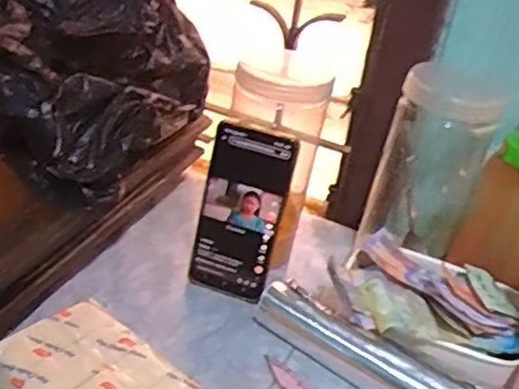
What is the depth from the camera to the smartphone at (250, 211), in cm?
58.1
